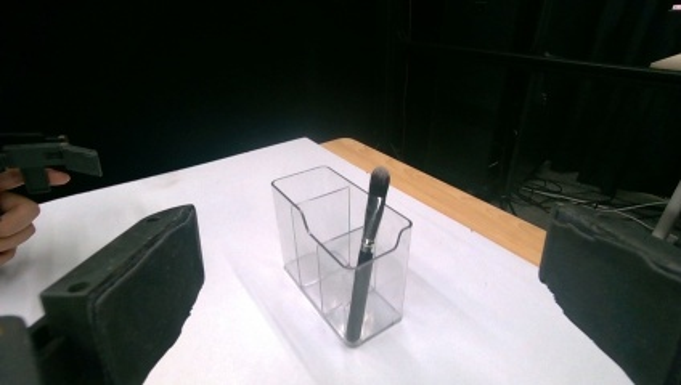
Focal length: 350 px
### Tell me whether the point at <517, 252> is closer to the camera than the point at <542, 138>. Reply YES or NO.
YES

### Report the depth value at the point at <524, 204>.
~1.757 m

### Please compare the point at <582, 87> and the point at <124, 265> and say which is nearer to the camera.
The point at <124, 265>

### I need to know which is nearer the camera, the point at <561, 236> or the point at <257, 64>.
The point at <561, 236>

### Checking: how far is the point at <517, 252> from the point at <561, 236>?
~0.373 m

